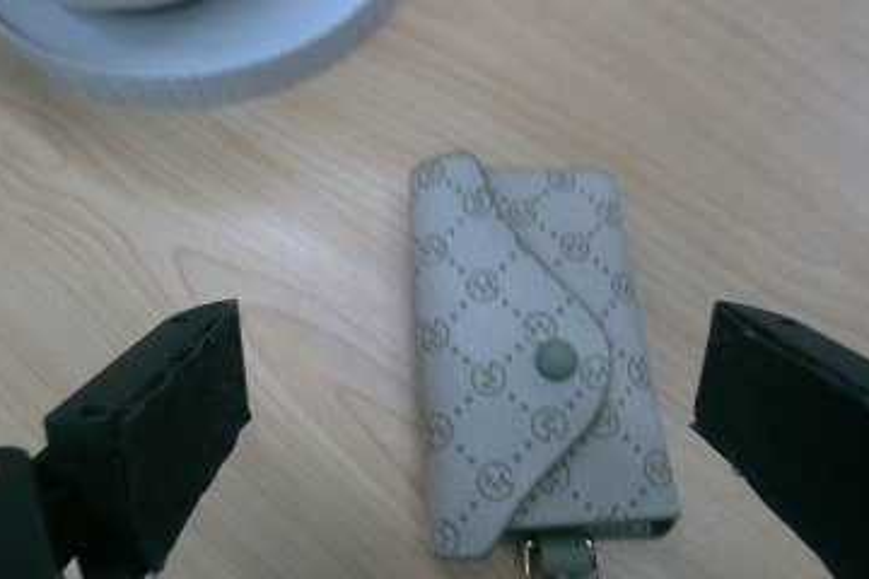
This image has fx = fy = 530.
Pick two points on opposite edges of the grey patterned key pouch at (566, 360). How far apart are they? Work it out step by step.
Actual size: about 5.9 cm
Opposite edges: (422, 370), (646, 356)
Size in pixels = sqrt((646 - 422)^2 + (370 - 356)^2) = 224 px
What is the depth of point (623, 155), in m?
0.183
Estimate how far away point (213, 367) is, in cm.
8.2
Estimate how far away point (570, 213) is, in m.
0.154
